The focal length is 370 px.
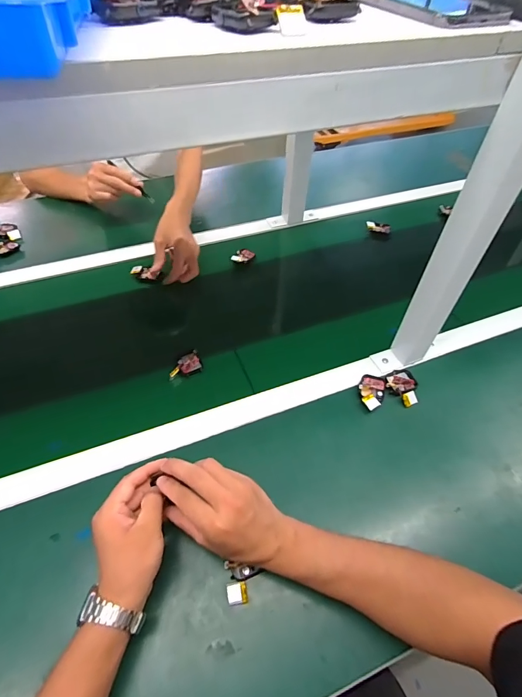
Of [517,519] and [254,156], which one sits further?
[254,156]

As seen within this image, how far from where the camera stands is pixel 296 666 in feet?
1.19

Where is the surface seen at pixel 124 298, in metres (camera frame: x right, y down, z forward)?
(-0.405, -0.149, 1.112)

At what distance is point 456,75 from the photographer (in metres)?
0.31

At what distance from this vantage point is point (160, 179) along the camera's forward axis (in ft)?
3.35

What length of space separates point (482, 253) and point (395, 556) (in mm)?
352

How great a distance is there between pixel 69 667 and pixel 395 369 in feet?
1.69

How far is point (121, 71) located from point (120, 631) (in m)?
0.43

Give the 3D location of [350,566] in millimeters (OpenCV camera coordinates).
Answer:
(88, 213, 366)

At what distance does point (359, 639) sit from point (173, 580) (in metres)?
0.20

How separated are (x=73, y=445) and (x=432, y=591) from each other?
48.7cm

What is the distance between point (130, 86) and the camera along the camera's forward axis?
237 mm

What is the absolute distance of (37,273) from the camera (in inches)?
27.99

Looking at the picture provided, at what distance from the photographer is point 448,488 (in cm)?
48.0

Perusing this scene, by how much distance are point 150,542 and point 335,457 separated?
0.26 meters

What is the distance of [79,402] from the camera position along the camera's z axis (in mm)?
568

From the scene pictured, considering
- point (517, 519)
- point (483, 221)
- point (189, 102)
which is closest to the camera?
point (189, 102)

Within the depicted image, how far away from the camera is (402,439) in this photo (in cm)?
52.0

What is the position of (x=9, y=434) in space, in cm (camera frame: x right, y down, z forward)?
(-34.7, 11.9, 51.5)

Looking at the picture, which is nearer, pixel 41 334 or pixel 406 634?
pixel 406 634

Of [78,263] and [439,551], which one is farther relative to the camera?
[78,263]

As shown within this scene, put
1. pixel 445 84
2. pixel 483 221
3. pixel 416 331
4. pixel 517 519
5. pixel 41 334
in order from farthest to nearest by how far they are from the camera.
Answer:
pixel 41 334, pixel 416 331, pixel 517 519, pixel 483 221, pixel 445 84

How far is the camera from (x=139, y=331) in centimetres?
113.8
